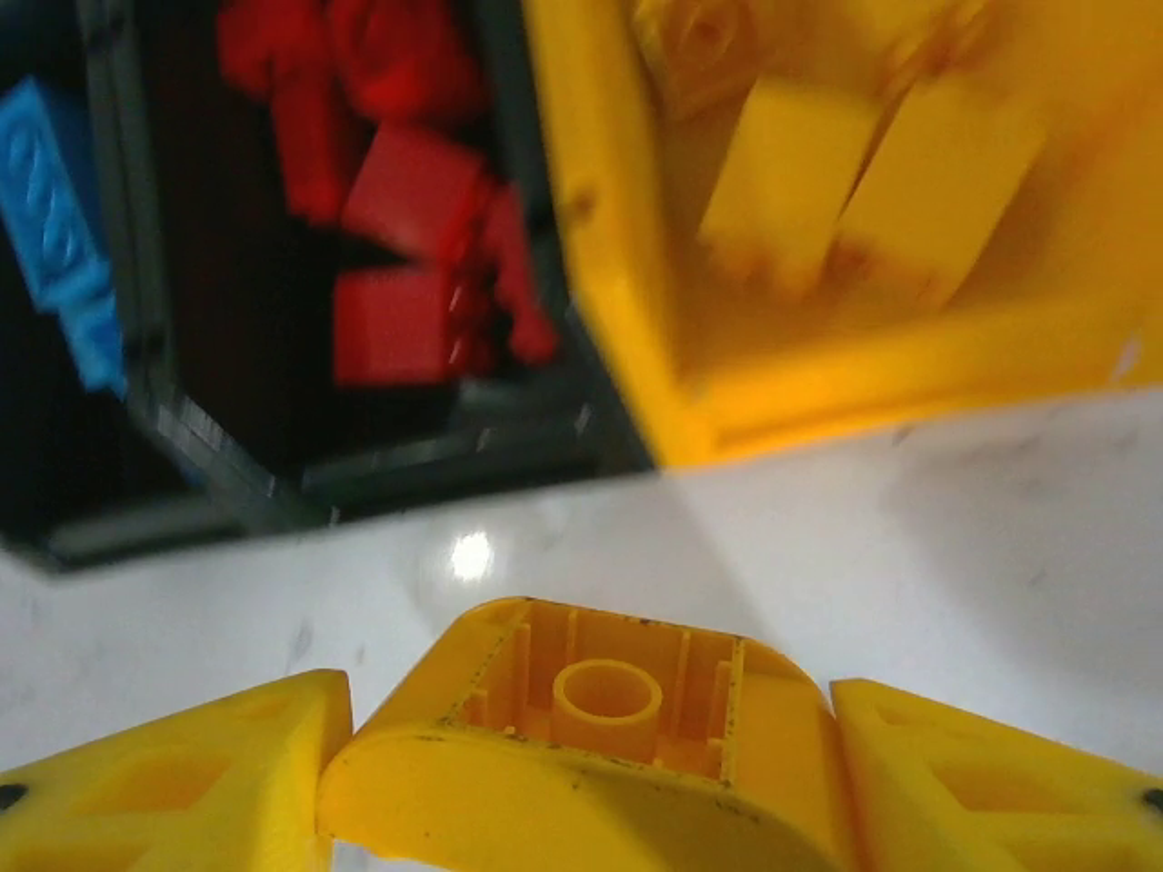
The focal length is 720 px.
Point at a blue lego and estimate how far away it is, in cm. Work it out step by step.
Location: (49, 208)
Edge pixels: (33, 81), (64, 306)
Size in the image = sqrt((64 - 33)^2 + (306 - 81)^2) = 227 px
Real size: about 7.2 cm
Depth = focal length * real size / size in the image = 720 * 7.2 / 227 = 22.8 cm
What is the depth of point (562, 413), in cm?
18.4
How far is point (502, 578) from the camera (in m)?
0.239
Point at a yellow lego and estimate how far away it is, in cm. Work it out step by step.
Location: (802, 140)
Edge pixels: (725, 163), (843, 206)
Size in the image = sqrt((843 - 725)^2 + (206 - 163)^2) = 126 px
Real size: about 3.1 cm
Depth = focal length * real size / size in the image = 720 * 3.1 / 126 = 17.7 cm
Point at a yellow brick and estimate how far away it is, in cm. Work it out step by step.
Location: (958, 149)
Edge pixels: (887, 275), (988, 97)
Size in the image = sqrt((988 - 887)^2 + (275 - 97)^2) = 205 px
Real size: about 4.5 cm
Depth = focal length * real size / size in the image = 720 * 4.5 / 205 = 15.8 cm
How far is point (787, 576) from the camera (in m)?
0.208
